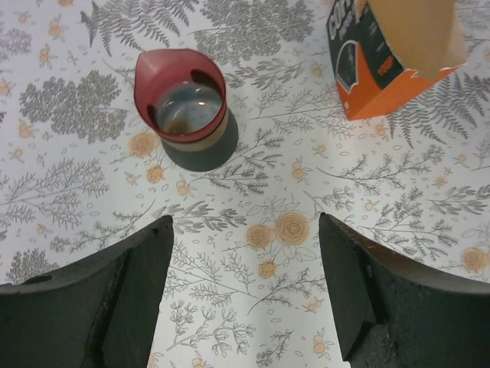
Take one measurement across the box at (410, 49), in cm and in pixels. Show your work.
Physical span ≈ 14.2 cm
Endpoints: (331, 62), (464, 41)
Span in the image = √((464 − 331)² + (62 − 41)²) = 135 px
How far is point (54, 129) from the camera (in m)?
0.357
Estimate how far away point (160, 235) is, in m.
0.128
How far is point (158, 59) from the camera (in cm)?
24.1
